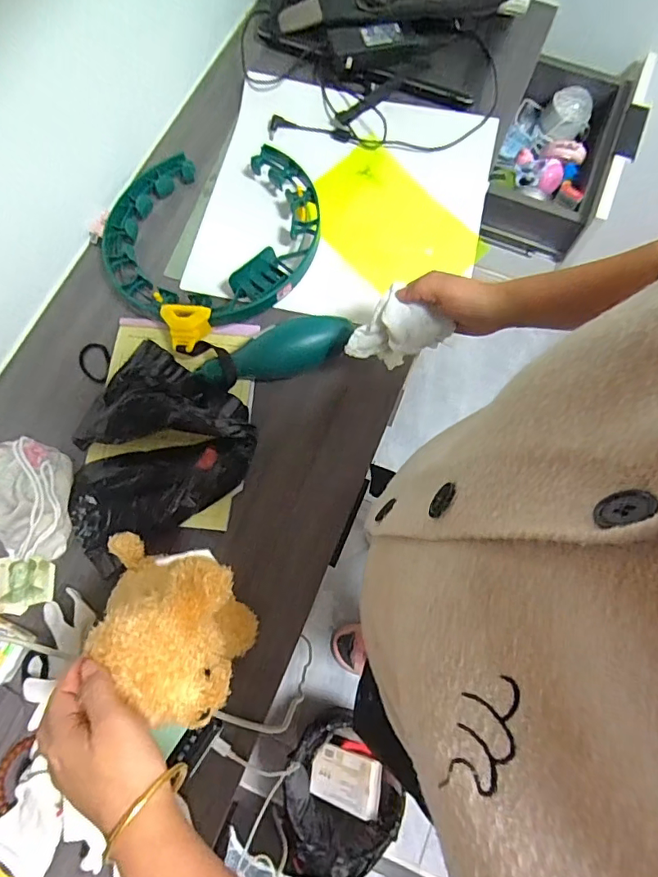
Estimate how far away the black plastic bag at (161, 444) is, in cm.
59.4
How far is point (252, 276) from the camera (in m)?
0.674
